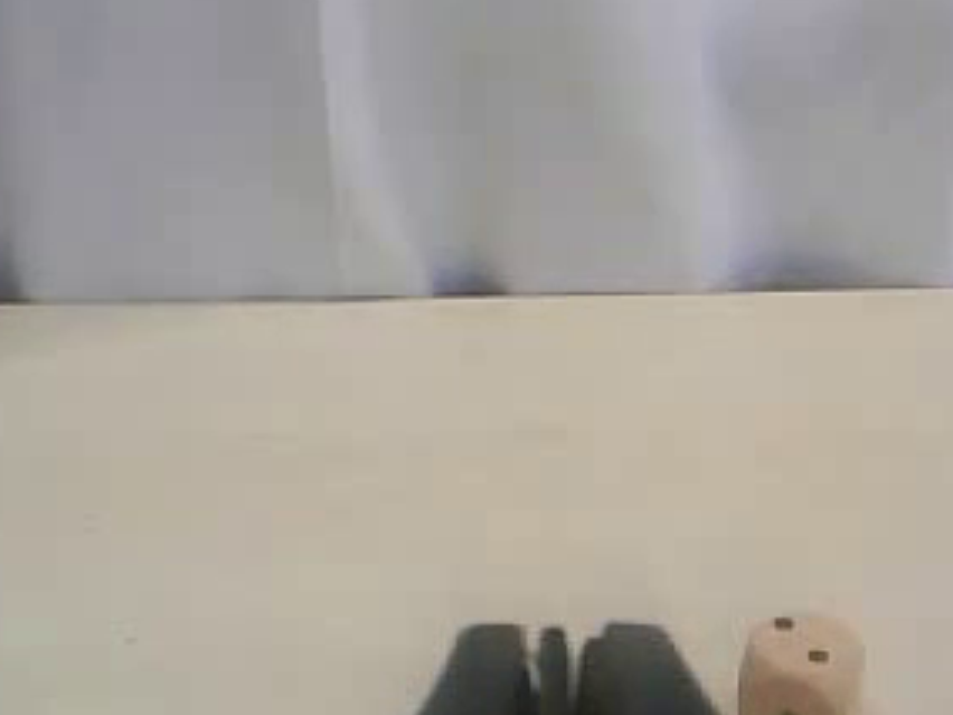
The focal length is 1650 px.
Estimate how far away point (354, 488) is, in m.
0.56
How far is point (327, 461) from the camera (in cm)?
57.6
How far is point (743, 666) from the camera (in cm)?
44.0
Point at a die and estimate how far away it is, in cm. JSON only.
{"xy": [796, 689], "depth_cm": 42.3}
